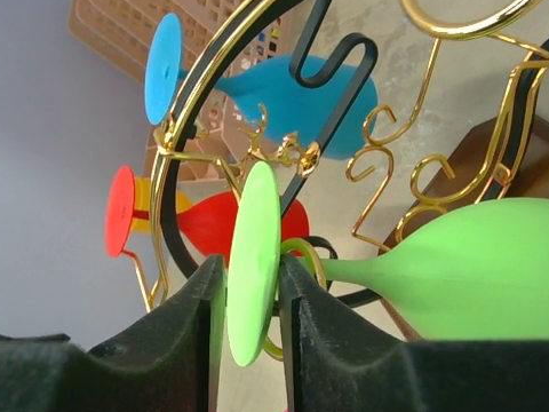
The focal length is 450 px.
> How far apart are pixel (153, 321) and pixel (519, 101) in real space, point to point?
30.0 centimeters.
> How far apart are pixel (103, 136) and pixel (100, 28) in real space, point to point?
23.0 centimeters.
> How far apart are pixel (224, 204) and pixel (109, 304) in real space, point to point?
63.3 centimeters.
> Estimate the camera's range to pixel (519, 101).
30.4 centimeters.
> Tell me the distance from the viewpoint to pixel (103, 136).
89.9 centimeters.
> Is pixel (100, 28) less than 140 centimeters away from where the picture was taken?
Yep.
